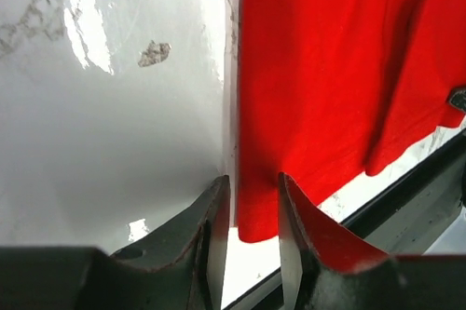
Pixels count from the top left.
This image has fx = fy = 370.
> Is the red fabric located at x=368, y=6 leftward or rightward of the gripper?
Right
> tcp to the red fabric located at x=368, y=6 along the approach axis, how far
Report lengths in cm. A rough figure will do.
8 cm
